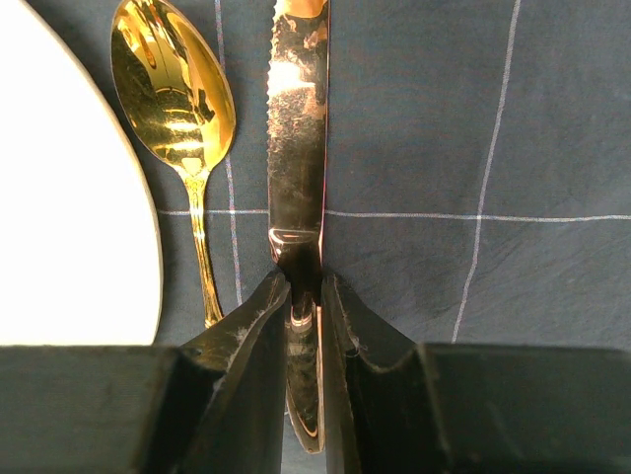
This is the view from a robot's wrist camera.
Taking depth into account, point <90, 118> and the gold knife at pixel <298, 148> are 6.5 centimetres apart.
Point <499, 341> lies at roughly 15.6 centimetres from the camera.
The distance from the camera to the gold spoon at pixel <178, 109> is 11.0 centimetres.
